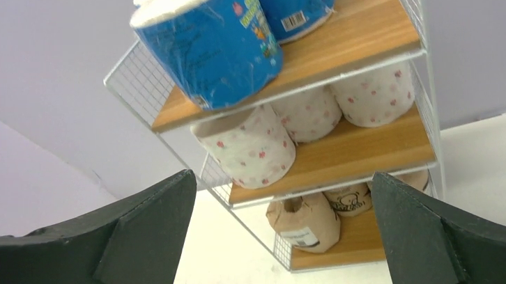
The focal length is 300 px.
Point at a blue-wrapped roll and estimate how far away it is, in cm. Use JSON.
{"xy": [199, 25], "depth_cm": 24.3}
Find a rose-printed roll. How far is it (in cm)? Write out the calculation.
Location: (244, 139)
Endpoints: (218, 163), (280, 125)
Span in the image = √((280 − 218)² + (163 − 125)²) = 73 px
Actual span ≈ 9.8 cm
Depth = focal length × actual span ÷ span in the image = 300 × 9.8 ÷ 73 = 40.3 cm
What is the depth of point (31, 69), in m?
0.61
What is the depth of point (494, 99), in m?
0.62
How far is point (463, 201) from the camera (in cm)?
55.3
